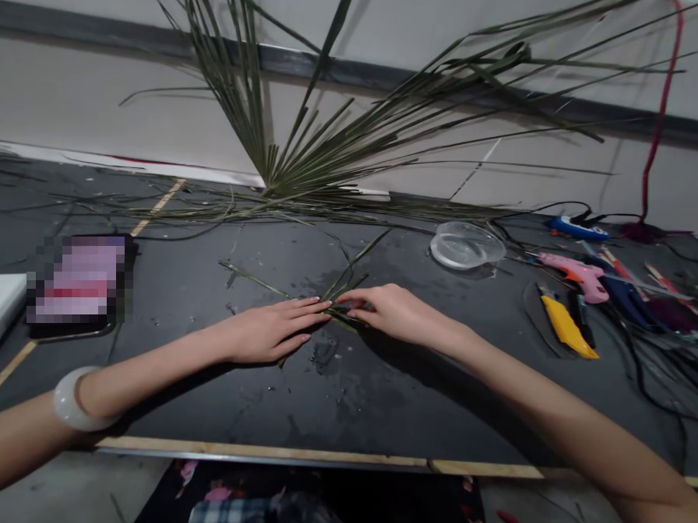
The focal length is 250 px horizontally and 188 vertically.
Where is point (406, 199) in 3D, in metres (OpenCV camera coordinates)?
(0.127, -0.191, 0.600)

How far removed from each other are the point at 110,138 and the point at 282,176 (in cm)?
41.2

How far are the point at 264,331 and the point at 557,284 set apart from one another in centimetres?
53.8

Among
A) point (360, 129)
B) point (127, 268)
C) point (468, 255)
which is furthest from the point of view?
point (468, 255)

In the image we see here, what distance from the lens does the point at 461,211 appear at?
2.006 ft

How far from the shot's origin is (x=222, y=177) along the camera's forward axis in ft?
1.616

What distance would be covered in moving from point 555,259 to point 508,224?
0.141m

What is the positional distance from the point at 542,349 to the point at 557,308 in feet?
0.337

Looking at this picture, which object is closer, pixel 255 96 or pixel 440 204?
pixel 255 96

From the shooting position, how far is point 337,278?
1.276ft

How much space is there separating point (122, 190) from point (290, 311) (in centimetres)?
45.6

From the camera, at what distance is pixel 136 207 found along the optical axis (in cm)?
39.1

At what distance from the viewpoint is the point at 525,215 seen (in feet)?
2.225

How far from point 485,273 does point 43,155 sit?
0.956 metres

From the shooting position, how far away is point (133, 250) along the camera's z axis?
12.60 inches

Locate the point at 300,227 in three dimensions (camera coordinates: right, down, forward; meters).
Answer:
(-0.093, -0.085, 0.449)

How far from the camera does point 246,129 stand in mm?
383

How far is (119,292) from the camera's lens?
11.46 inches

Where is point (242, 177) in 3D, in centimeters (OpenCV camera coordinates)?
(-23.8, -24.7, 51.2)

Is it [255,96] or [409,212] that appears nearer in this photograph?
[255,96]

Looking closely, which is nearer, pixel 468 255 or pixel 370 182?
pixel 468 255

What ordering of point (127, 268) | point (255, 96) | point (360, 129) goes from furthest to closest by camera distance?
1. point (360, 129)
2. point (255, 96)
3. point (127, 268)

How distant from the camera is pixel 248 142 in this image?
39.8 cm
